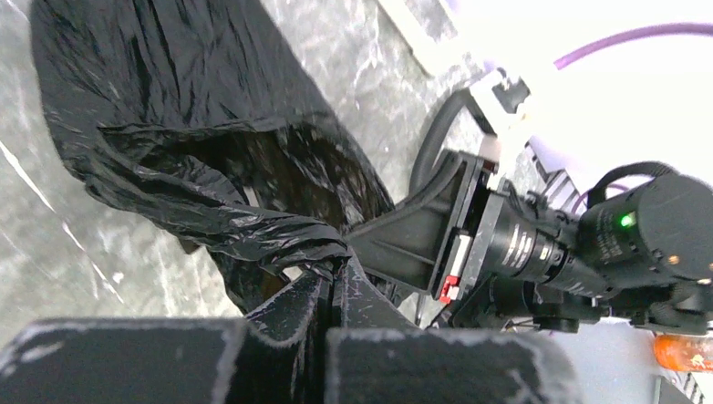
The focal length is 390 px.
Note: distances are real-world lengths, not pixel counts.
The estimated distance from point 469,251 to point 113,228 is 0.303 m.
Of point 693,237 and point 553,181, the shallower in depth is point 693,237.
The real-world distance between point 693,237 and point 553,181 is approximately 0.515 m.
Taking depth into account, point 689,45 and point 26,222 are 0.747 m apart.
